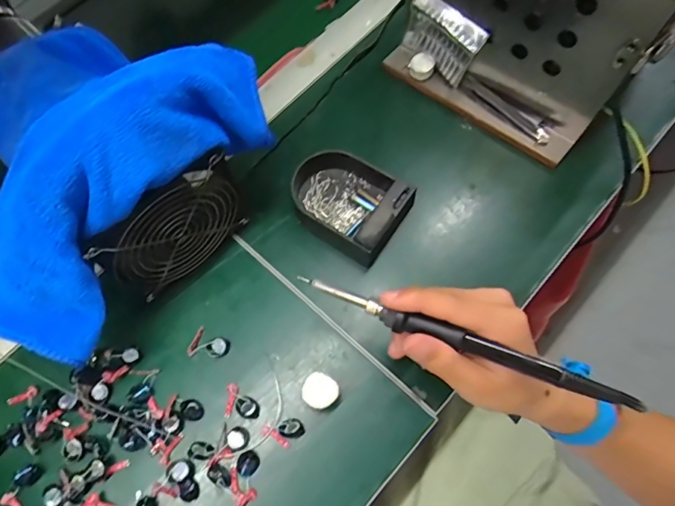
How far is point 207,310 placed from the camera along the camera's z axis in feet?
1.30

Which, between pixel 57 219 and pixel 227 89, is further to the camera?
pixel 227 89

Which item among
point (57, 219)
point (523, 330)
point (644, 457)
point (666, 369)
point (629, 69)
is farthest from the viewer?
point (666, 369)

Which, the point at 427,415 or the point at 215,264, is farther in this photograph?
the point at 215,264

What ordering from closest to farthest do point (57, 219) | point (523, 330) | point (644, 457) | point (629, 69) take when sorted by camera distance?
point (57, 219) < point (523, 330) < point (629, 69) < point (644, 457)

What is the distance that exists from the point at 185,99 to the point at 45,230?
0.12 metres

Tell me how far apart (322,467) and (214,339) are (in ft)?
0.43

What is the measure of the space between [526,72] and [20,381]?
0.53 m

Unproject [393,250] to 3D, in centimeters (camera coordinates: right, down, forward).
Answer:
(5.8, -0.3, 49.2)

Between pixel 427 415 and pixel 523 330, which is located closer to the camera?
pixel 523 330

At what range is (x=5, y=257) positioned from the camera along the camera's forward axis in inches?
10.71

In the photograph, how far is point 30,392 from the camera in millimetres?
365

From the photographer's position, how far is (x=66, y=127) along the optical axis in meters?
0.25

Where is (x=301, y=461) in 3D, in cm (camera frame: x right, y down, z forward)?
(-2.9, 16.1, 35.8)

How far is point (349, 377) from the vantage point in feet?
1.24

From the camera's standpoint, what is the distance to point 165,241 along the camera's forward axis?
0.35 metres

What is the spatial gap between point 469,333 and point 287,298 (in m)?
0.15

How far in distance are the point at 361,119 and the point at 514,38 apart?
6.04 inches

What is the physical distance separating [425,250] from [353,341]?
139mm

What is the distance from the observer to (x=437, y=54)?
461 millimetres

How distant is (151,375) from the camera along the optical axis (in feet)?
1.23

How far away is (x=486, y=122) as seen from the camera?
461 mm

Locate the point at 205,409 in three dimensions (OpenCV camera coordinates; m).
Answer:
(-0.107, 0.127, 0.368)
